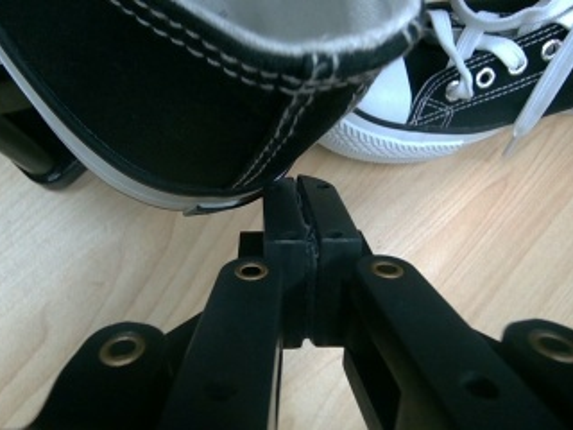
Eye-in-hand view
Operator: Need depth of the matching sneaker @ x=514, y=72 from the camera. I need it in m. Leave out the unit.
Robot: 0.199
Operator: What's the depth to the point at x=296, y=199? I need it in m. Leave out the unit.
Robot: 0.116
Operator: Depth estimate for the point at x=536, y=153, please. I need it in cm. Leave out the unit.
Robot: 25.5
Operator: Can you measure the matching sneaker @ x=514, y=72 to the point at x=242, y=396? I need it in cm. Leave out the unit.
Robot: 21.3
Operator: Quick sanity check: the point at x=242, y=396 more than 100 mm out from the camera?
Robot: no
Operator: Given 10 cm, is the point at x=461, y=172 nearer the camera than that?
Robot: no
